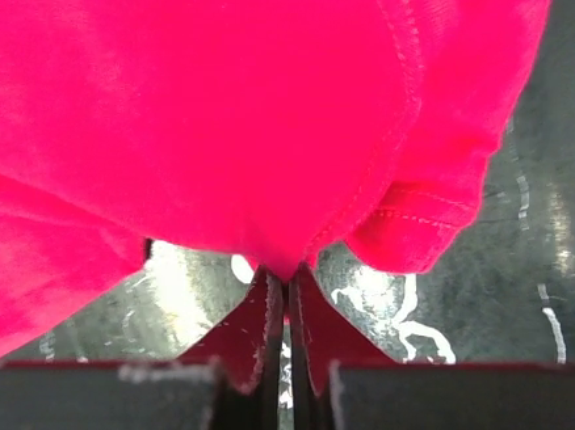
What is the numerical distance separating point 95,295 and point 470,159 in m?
0.137

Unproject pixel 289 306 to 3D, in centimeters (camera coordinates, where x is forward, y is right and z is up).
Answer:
(11.7, 0.0, -2.1)

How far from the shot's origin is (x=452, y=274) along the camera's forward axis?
18.7 centimetres

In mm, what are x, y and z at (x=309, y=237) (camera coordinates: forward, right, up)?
(140, 6, -6)

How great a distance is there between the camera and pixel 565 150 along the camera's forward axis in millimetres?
173

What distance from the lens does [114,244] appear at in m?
0.182

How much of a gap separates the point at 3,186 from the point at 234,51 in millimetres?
81

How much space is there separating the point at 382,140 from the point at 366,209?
2.1 cm

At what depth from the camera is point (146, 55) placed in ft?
0.442

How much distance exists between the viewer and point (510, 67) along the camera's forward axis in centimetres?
14.0

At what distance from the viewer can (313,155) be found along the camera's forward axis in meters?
0.140

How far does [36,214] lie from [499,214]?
15.4 centimetres

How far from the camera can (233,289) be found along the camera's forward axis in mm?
191

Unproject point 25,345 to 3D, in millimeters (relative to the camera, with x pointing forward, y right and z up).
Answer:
(201, -102, -51)

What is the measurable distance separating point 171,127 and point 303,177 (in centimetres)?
3.8

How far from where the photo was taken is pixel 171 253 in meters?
0.188

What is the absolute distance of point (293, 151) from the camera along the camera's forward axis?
0.140 metres

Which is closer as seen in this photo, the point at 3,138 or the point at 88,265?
the point at 3,138

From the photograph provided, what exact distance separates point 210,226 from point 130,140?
3.2 cm
